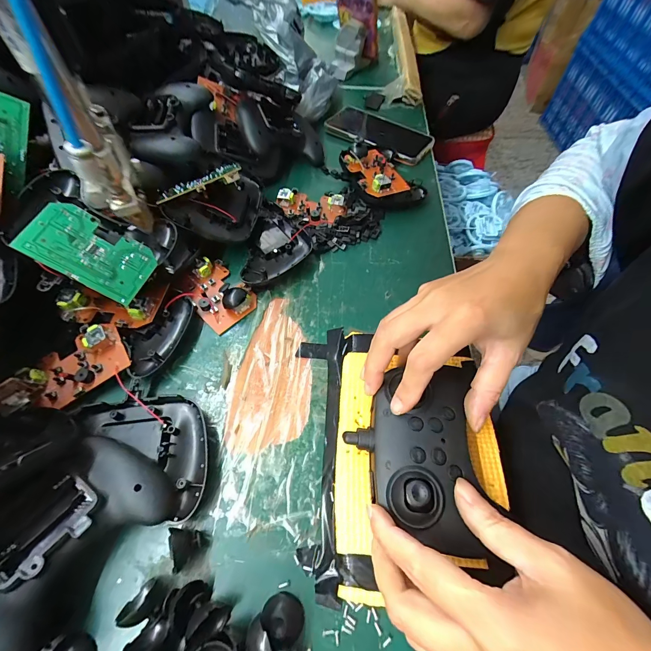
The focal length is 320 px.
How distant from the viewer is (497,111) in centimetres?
103.4

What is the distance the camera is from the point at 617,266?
0.279 m

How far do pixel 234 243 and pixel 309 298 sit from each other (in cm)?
10.2

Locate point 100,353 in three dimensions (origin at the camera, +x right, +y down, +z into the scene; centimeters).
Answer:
(-20.0, 2.5, 28.7)

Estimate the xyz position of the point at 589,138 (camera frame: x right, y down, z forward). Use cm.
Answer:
(24.6, -17.5, 30.2)

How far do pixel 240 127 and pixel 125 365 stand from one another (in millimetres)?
318

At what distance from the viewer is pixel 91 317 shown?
1.004ft

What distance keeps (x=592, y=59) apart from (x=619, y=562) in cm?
64.5

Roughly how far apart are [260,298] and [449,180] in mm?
859

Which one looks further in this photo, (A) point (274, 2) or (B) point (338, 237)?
(A) point (274, 2)

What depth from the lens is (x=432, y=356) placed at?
0.643 ft

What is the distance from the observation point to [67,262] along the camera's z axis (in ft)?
0.871

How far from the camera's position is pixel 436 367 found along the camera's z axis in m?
0.196

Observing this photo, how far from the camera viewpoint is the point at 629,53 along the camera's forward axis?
431 mm

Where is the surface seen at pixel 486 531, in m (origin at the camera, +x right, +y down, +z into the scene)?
(0.086, 0.111, 0.174)

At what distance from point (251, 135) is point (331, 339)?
0.286 meters

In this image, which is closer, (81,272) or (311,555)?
(311,555)

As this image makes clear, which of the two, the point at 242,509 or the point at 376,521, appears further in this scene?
the point at 242,509

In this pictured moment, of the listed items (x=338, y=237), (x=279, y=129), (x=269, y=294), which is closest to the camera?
(x=269, y=294)

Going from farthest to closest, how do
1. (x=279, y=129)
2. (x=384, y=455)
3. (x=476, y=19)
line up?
(x=476, y=19) > (x=279, y=129) > (x=384, y=455)

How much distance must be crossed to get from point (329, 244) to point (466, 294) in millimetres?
208

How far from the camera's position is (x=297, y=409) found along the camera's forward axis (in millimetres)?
276

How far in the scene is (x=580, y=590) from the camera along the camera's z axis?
0.141 m
